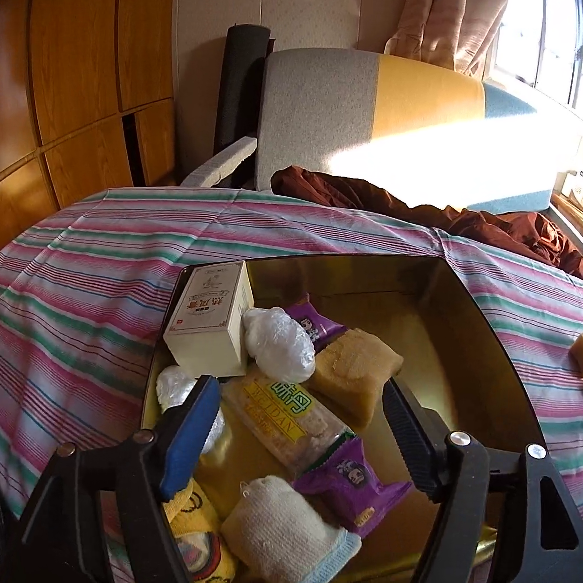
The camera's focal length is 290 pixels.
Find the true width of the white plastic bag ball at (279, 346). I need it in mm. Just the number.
42
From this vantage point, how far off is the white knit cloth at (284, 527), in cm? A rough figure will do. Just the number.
12
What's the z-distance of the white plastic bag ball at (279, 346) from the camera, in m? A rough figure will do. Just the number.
0.20
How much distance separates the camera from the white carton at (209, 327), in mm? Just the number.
188
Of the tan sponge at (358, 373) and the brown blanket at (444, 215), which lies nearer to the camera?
tan sponge
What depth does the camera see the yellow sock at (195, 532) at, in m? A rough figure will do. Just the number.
0.11
